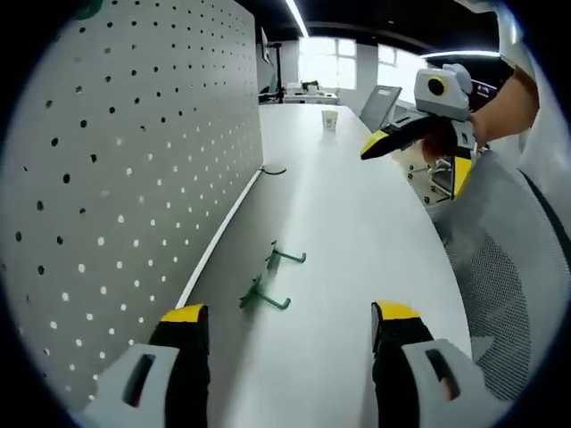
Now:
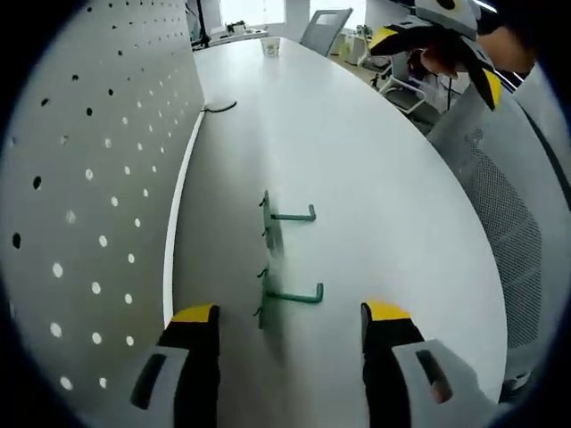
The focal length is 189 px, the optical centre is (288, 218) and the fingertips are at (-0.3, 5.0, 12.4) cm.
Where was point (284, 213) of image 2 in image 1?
[285, 252]
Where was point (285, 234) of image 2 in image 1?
[280, 264]
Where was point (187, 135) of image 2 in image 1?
[240, 189]
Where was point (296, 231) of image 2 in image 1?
[288, 264]
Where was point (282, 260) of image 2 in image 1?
[272, 278]
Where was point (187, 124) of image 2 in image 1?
[244, 178]
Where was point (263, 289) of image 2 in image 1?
[253, 289]
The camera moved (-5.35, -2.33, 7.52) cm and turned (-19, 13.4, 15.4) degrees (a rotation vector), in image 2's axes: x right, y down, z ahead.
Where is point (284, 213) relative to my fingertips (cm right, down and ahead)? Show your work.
Same point in image 1: (285, 252)
Lens distortion: small
With the camera's turn undone = (285, 252) rotated by (19, -13.4, -15.4) degrees = (241, 195)
Parallax in x = 241 - 284 = -43 px
Pixels from centre = 241 - 288 = -47 px
Depth = (focal length · move right - pixels from centre · move ahead) / parallax = (189 · (-5.35) - (-47) · 7.52) / (-43) = (-1011.15 - (-353.44)) / (-43) = -657.71 / (-43) = 15.3 cm
Right of the camera = (x - centre x) · depth / focal length = (284 - 288) · 15.3 / 189 = -0.3 cm
Down from the camera = (y - centre y) · depth / focal length = (213 - 218) · 15.3 / 189 = -0.4 cm
Offset = (right, down, depth) - fingertips = (-0.3, -0.4, 15.3) - (-0.3, 5.0, 12.4) = (0.0, -5.4, 2.9) cm
Between the fingers? no
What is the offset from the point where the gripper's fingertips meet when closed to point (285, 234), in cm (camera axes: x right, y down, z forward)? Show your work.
Same point in image 1: (280, 264)
Lens distortion: small
With the camera's turn undone = (280, 264) rotated by (19, -13.4, -15.4) degrees = (240, 208)
Parallax in x = 240 - 285 = -45 px
Pixels from centre = 240 - 288 = -48 px
Depth = (focal length · move right - pixels from centre · move ahead) / parallax = (189 · (-5.35) - (-48) · 7.52) / (-45) = (-1011.15 - (-360.96)) / (-45) = -650.19 / (-45) = 14.4 cm
Right of the camera = (x - centre x) · depth / focal length = (285 - 288) · 14.4 / 189 = -0.2 cm
Down from the camera = (y - centre y) · depth / focal length = (234 - 218) · 14.4 / 189 = 1.2 cm
Offset = (right, down, depth) - fingertips = (-0.2, 1.2, 14.4) - (-0.3, 5.0, 12.4) = (0.1, -3.8, 2.0) cm
Between the fingers? no
